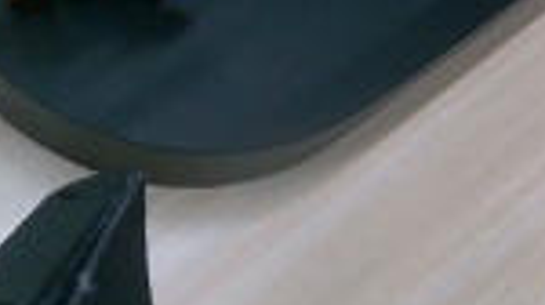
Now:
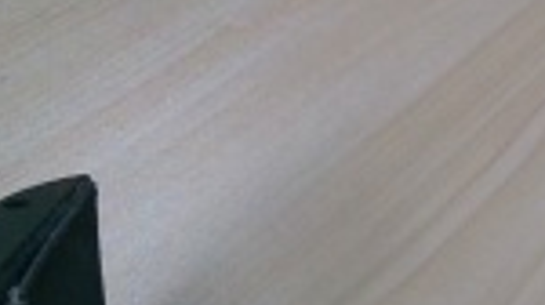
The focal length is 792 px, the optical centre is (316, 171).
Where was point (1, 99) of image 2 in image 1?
out of view
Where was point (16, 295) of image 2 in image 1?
on the gripper
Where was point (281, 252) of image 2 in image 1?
out of view
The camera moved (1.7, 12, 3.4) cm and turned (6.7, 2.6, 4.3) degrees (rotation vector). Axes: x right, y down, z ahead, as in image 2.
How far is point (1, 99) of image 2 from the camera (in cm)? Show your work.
Same point in image 1: out of view, so can't triangulate
Depth ≈ 14.8 cm
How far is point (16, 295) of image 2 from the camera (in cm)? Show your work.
Same point in image 1: it moves with the camera, so can't triangulate
Depth ≈ 7.4 cm
